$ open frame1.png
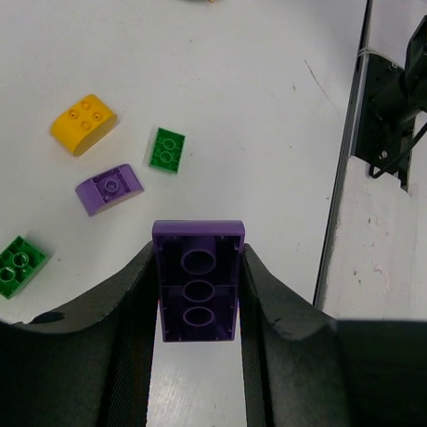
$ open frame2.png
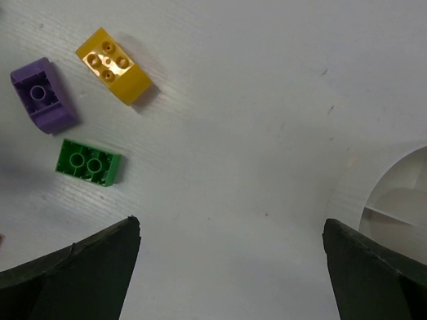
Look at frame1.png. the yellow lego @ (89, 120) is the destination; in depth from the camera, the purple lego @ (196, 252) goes farther
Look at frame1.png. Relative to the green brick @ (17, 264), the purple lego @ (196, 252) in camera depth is closer.
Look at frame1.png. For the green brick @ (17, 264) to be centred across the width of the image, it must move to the right.
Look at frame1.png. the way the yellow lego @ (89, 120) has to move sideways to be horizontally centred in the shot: right.
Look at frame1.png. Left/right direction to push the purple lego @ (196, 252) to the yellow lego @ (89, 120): left.
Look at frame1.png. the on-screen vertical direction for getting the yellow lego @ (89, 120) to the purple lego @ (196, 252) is down
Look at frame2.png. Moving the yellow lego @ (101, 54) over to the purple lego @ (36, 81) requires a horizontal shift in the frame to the left.
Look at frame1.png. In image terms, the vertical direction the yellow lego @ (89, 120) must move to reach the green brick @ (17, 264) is down.
